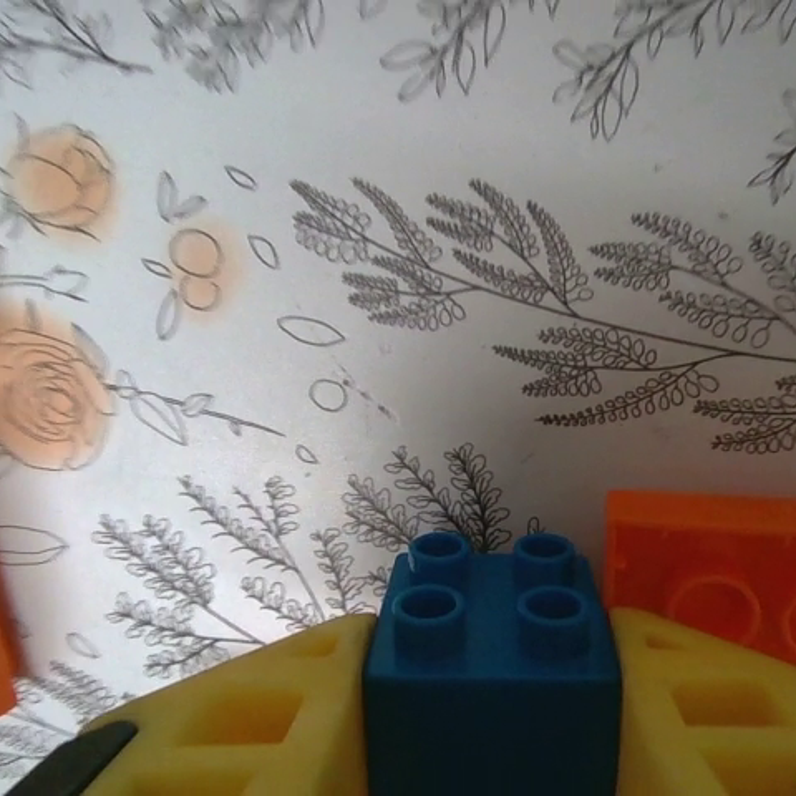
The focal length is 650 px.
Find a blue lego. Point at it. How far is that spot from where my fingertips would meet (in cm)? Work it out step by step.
Where the fingertips would meet: pixel (487, 644), depth ≈ 9.3 cm
Blue lego: pixel (495, 675), depth ≈ 7.5 cm
Forward = object depth - fingertip depth = 7.5 - 9.3 = -1.8 cm
Right of the fingertips ≈ 0.1 cm
Down from the fingertips ≈ -0.3 cm
Distance = sqrt(forward^2 + right^2 + down^2) = sqrt((-1.8)^2 + 0.1^2 + (-0.3)^2) = 1.8 cm
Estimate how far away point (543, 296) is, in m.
0.104
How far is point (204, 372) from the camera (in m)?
0.112
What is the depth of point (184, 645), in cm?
12.5
